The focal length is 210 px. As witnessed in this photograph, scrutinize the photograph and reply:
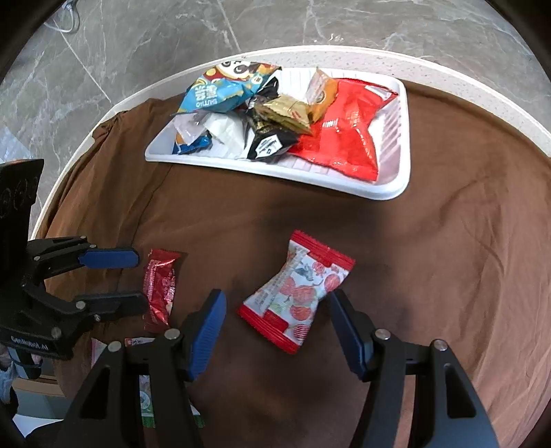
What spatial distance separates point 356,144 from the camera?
14.4cm

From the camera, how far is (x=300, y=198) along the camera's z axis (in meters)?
0.164

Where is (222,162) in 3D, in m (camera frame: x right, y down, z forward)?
(-0.044, -0.062, 0.161)

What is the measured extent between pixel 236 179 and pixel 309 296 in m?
0.128

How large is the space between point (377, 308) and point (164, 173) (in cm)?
26.2

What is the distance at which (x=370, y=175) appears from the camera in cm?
14.7

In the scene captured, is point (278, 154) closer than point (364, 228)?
No

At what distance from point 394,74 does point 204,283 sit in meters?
0.327

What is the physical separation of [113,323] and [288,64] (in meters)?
0.394

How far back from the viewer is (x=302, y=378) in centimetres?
11.1

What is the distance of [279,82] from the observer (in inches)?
9.60

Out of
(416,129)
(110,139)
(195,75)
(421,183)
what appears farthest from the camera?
(110,139)

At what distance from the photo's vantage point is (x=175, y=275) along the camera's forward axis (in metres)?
0.163

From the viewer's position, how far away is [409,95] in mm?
188

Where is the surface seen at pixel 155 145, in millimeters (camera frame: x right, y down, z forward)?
(-153, -118, 216)

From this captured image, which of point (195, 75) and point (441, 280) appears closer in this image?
point (441, 280)

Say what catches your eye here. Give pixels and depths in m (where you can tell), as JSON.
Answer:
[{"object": "round tabletop", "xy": [482, 86]}, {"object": "large red bag", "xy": [347, 138], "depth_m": 0.145}, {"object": "brown cloth", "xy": [465, 276]}, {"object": "white tray", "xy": [395, 186], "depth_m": 0.118}, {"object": "gold packet", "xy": [286, 111], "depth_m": 0.150}, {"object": "orange packet", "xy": [322, 94], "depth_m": 0.151}]

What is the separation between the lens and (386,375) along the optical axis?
0.051m
